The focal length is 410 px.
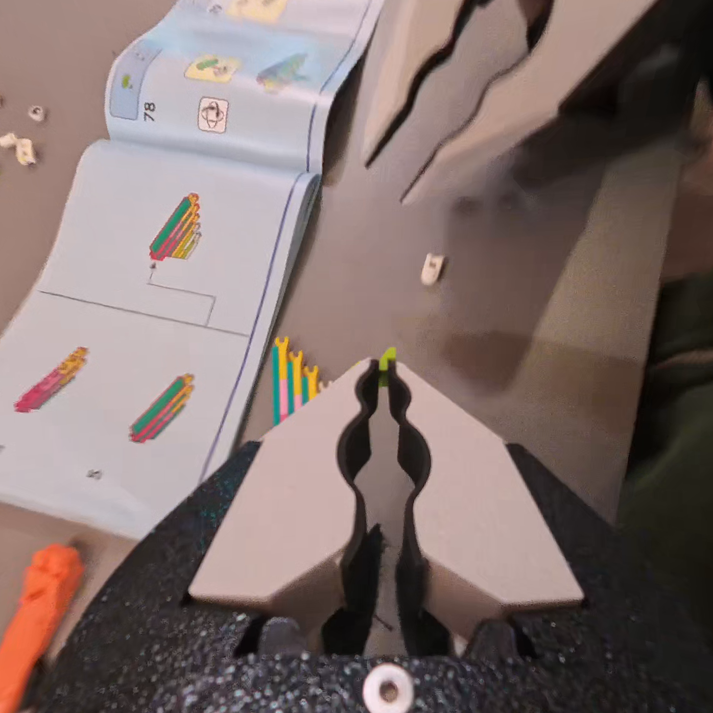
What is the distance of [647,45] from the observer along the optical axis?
0.143 m

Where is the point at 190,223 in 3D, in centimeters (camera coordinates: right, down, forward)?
(-8.2, -6.5, 22.5)

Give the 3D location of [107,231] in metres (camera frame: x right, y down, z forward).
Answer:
(-0.126, -0.062, 0.232)

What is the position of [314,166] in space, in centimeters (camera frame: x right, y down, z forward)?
(-2.0, -9.8, 23.3)

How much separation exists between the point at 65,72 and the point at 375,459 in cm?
30.2

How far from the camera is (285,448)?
3.66 inches

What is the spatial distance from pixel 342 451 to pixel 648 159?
0.229 meters

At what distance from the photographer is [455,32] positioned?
15.6 centimetres

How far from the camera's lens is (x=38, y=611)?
166mm

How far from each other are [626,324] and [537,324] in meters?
0.040

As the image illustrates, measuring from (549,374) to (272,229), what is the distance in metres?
0.149

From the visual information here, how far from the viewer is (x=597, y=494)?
15.8 centimetres

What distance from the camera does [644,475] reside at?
0.512 feet

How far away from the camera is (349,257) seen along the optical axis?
21.6 cm

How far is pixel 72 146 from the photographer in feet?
0.868

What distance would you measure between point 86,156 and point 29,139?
0.047 m

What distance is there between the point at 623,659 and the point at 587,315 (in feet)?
0.545

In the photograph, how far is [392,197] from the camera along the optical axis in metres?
0.225
